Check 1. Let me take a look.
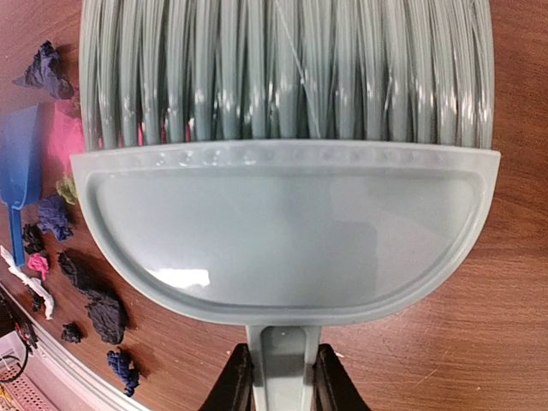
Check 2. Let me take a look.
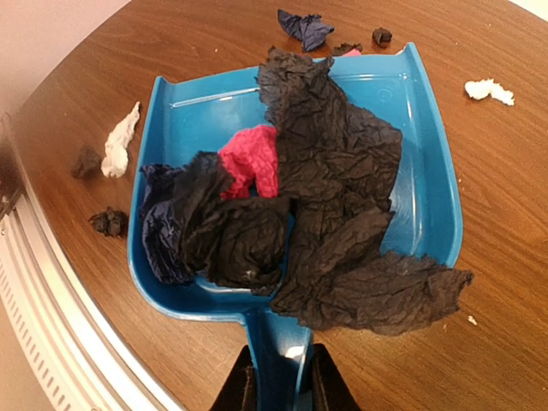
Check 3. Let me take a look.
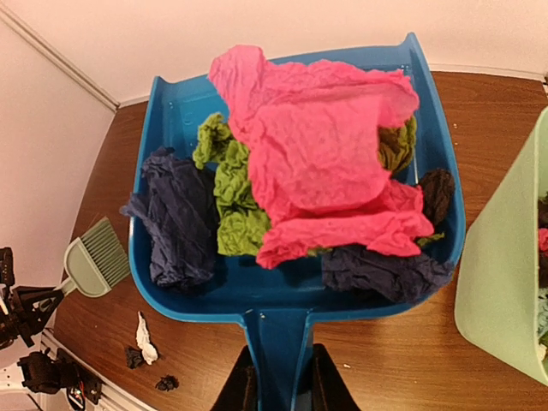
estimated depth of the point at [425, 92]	93mm.
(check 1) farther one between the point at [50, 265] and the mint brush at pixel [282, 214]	The point at [50, 265].
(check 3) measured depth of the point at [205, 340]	436mm.
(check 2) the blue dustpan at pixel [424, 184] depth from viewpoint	98mm.
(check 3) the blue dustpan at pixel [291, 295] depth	100mm.
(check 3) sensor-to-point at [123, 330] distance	496mm.
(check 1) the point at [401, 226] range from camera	68mm.
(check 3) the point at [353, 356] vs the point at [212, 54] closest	The point at [353, 356].
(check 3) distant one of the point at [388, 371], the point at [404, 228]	The point at [388, 371].
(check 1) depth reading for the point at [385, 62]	61mm.
